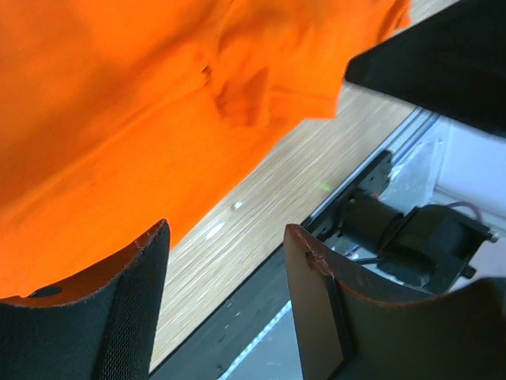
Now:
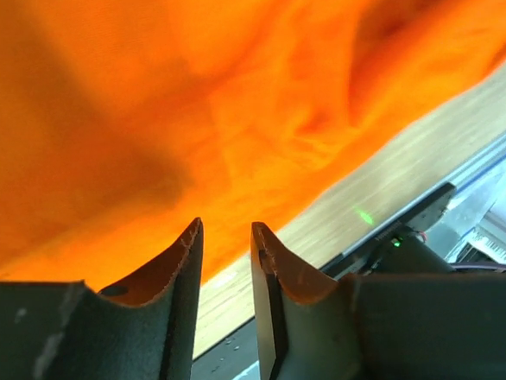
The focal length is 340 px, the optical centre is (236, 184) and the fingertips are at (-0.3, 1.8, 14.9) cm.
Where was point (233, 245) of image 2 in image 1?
[211, 189]
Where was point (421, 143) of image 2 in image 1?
[348, 111]
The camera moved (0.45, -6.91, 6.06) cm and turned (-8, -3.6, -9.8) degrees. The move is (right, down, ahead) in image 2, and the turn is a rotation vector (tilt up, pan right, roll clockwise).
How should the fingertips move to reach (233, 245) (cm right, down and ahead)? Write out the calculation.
In image 1: (211, 189)
Lens distortion: small
Corrected for the turn = (211, 189) rotated by (8, 3.6, 9.8) degrees = (236, 139)
Parallax in y = 139 - 245 = -106 px
Pixels from centre = 139 - 184 = -45 px
Depth = (focal length * move down - pixels from centre * move ahead) / parallax = (340 * (-6.91) - (-45) * 6.06) / (-106) = (-2349.4 - (-272.7)) / (-106) = -2076.7 / (-106) = 19.6 cm
Right of the camera = (x - centre x) * depth / focal length = (233 - 236) * 19.6 / 340 = -0.2 cm
Down from the camera = (y - centre y) * depth / focal length = (245 - 184) * 19.6 / 340 = 3.5 cm
From the fingertips = (right, down, depth) - fingertips = (-0.2, 3.5, 19.6) - (-0.3, 1.8, 14.9) = (0.1, 1.7, 4.7) cm
If I closed now, would that point be between the fingertips? no
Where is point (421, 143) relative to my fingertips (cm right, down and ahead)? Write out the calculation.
In image 1: (348, 111)
Lens distortion: small
Corrected for the turn = (348, 111) rotated by (8, 3.6, 9.8) degrees = (393, 81)
Parallax in y = 81 - 143 = -62 px
Pixels from centre = 81 - 184 = -103 px
Depth = (focal length * move down - pixels from centre * move ahead) / parallax = (340 * (-6.91) - (-103) * 6.06) / (-62) = (-2349.4 - (-624.18)) / (-62) = -1725.22 / (-62) = 27.8 cm
Right of the camera: about 15.3 cm
Down from the camera: about -3.3 cm
From the fingertips = (right, down, depth) - fingertips = (15.3, -3.3, 27.8) - (-0.3, 1.8, 14.9) = (15.6, -5.1, 12.9) cm
If I closed now, would that point be between the fingertips? no
